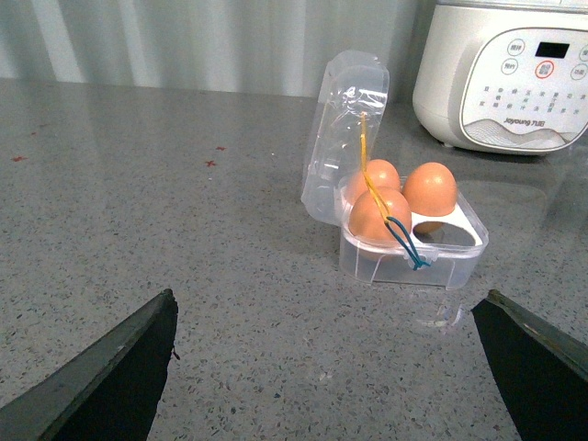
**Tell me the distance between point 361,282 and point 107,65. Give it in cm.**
70.8 centimetres

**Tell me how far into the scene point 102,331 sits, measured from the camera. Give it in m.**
0.210 metres

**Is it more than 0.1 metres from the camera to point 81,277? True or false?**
true

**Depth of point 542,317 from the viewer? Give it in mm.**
239 millimetres

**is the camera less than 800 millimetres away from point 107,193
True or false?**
true

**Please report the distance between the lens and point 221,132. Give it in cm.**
51.9 centimetres

